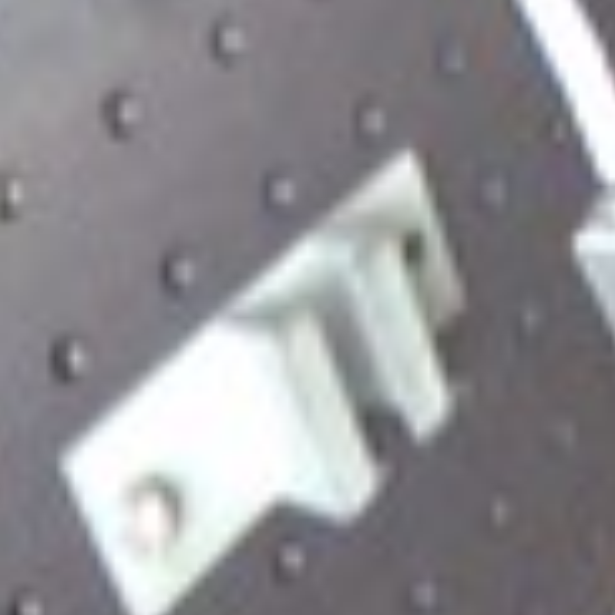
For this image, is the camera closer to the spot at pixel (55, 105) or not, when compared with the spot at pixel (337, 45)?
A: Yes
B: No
A: Yes
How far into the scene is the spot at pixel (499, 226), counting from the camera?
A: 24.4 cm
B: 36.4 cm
A: 24.4 cm
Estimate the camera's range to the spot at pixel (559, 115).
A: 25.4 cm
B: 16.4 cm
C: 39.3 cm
A: 25.4 cm
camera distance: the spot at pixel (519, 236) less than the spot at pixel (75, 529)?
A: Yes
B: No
B: No
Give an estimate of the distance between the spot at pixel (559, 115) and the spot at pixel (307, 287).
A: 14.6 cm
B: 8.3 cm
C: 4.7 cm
B: 8.3 cm
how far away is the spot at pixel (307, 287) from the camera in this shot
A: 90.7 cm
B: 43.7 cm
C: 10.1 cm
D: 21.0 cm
D: 21.0 cm
